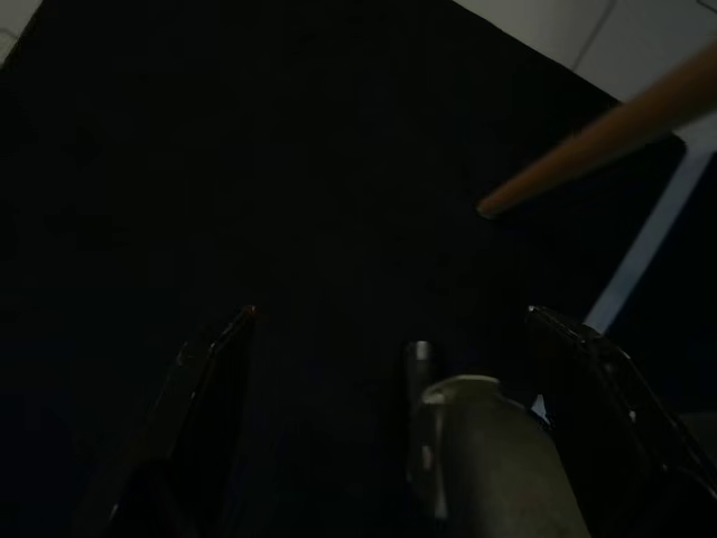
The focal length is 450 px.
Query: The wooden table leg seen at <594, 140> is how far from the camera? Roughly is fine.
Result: 25 centimetres.
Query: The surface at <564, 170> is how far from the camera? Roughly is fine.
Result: 29 centimetres.
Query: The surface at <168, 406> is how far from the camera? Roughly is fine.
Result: 7 centimetres.
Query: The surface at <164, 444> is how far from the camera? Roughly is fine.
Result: 6 centimetres.
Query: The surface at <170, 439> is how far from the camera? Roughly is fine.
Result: 7 centimetres.
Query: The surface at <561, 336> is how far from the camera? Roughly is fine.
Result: 9 centimetres.
